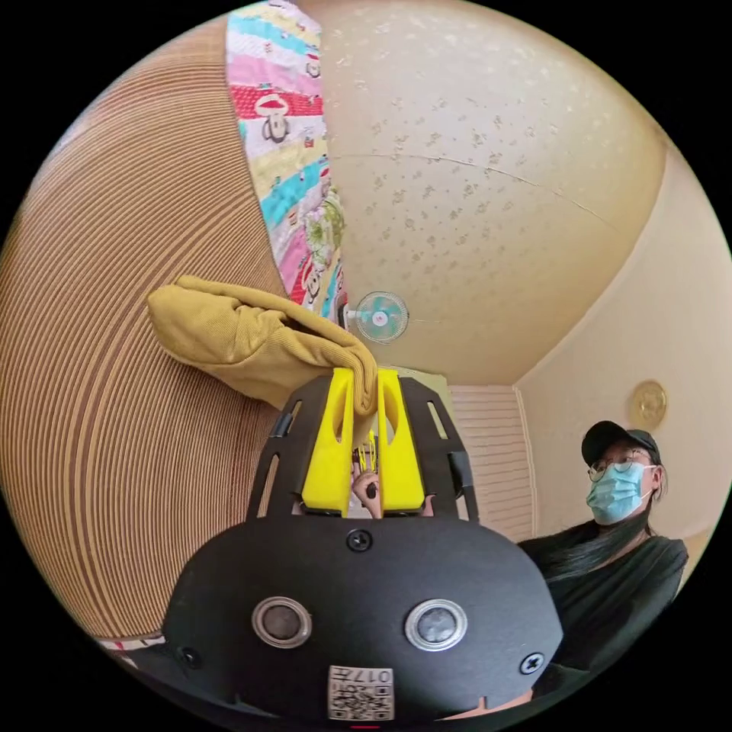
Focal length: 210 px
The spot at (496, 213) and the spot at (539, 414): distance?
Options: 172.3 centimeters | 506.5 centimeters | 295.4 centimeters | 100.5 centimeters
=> 295.4 centimeters
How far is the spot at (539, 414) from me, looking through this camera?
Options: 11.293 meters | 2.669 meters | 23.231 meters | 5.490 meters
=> 2.669 meters
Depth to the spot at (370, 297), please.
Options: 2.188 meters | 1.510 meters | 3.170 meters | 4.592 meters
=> 1.510 meters
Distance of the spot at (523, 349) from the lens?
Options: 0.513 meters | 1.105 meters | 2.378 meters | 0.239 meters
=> 2.378 meters
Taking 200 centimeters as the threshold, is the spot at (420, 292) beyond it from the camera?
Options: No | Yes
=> No
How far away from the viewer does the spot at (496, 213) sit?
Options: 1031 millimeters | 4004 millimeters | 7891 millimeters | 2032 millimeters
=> 1031 millimeters
